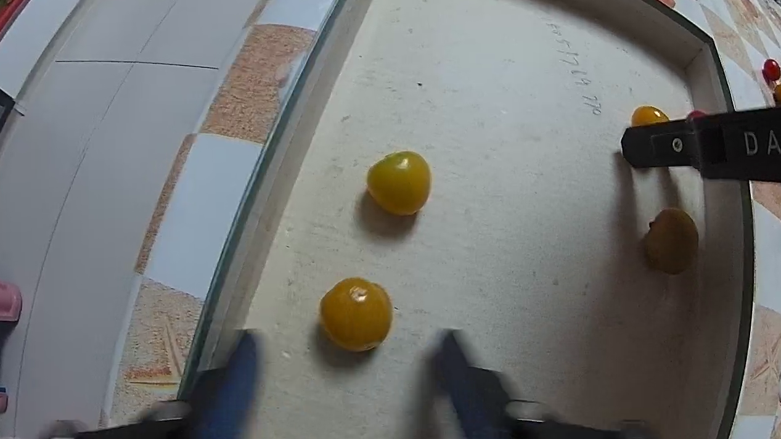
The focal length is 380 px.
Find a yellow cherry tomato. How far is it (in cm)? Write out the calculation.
Location: (356, 308)
Opposite edges: (356, 277), (356, 351)
Size in pixels = 351 − 277 = 74 px
Physical size ≈ 2.3 cm
Depth = focal length × physical size / size in pixels = 380 × 2.3 / 74 = 11.8 cm
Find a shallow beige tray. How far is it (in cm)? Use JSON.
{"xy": [500, 58], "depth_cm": 15.5}
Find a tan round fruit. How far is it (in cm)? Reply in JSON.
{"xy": [671, 238], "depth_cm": 11.1}
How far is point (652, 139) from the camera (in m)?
0.115
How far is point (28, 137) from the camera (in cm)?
86.2
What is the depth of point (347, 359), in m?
0.129
